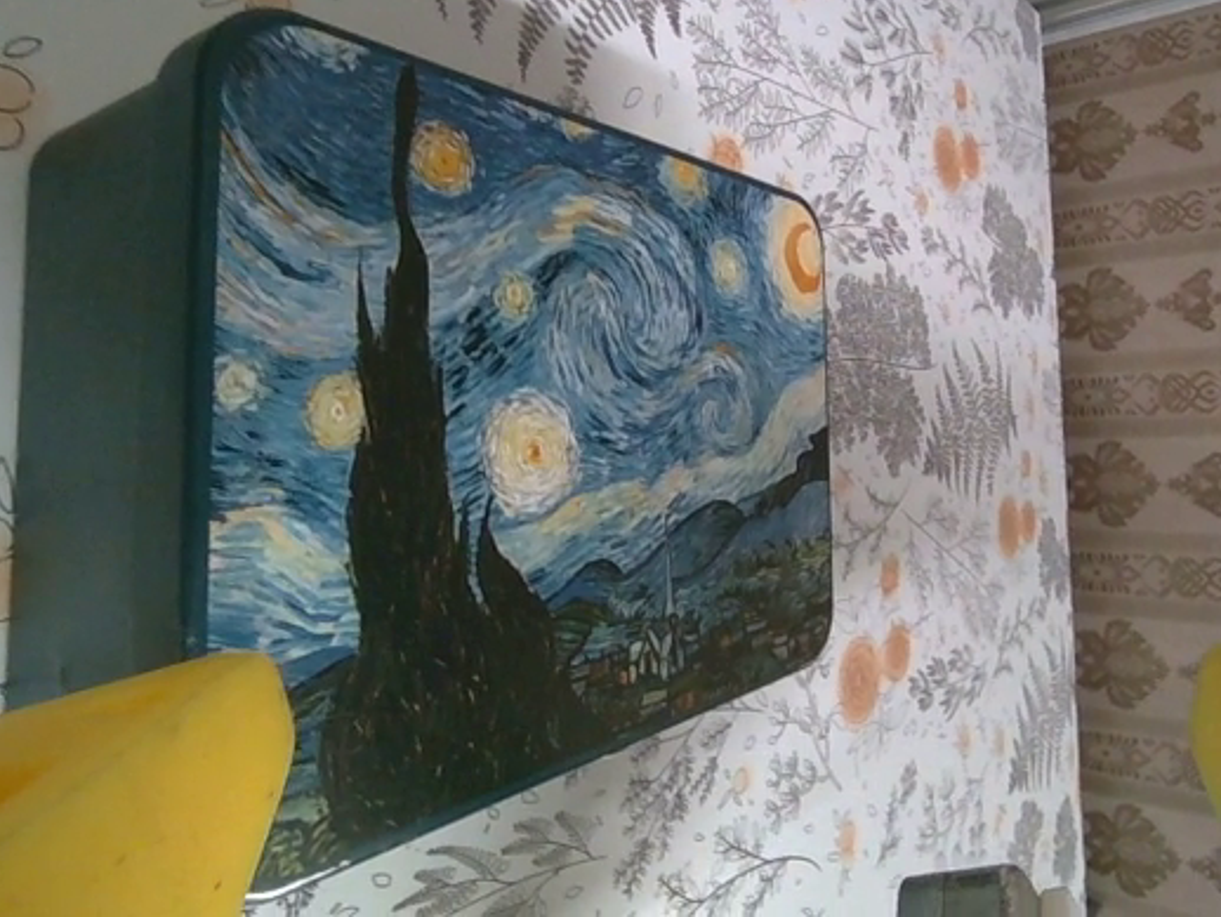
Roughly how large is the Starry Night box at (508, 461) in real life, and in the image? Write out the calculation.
True size ≈ 18.0 cm
Opposite edges: (22, 442), (825, 474)
Size in the image = √((825 − 22)² + (474 − 442)²) = 804 px
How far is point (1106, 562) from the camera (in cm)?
72.9
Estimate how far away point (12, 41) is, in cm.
17.1
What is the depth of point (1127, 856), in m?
0.70
